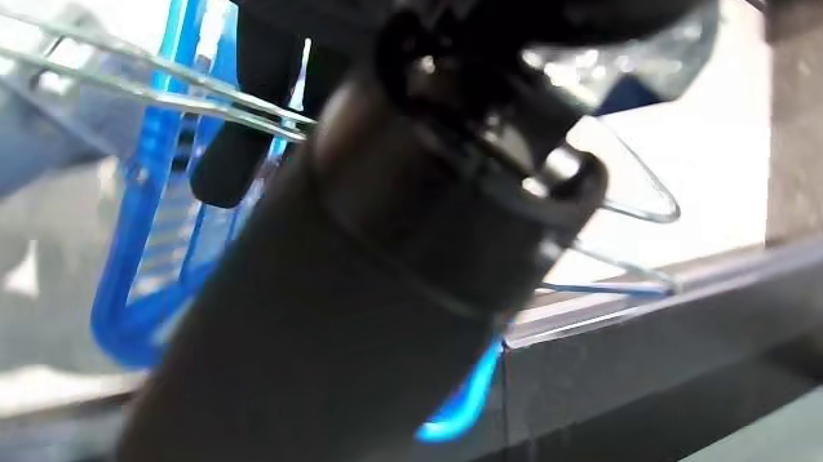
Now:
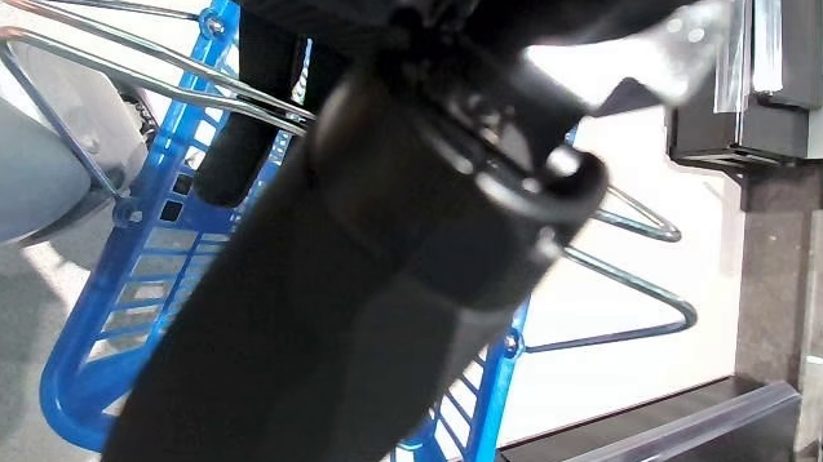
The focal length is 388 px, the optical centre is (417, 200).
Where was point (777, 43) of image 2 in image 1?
out of view
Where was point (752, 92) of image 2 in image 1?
out of view
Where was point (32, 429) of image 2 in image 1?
out of view
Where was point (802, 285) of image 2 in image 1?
out of view
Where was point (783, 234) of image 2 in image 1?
out of view
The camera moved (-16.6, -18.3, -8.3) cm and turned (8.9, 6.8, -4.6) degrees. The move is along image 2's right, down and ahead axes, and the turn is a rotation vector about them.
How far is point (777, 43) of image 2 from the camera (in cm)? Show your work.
In image 1: out of view, so can't triangulate
Estimated depth ~ 69.6 cm
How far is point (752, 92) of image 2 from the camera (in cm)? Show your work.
In image 1: out of view, so can't triangulate
Estimated depth ~ 70.8 cm
